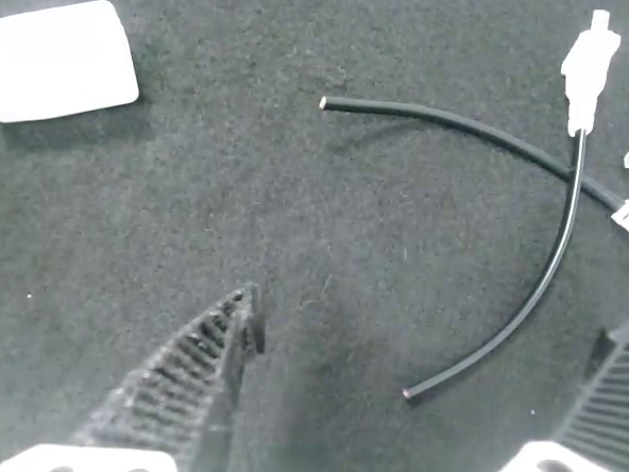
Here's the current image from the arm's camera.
Q: distance between the surface at <626, 450> and the surface at <205, 171>, in inches?

5.7 inches.

Please report the distance between the lens and the surface at <626, 450>. (Unit: inches)

3.2 inches.

3 inches: is the surface at <78, 421> farther than that from the camera?

Yes.

I'd like the distance from the camera to the surface at <464, 192>. (Unit: inches)

7.5 inches.

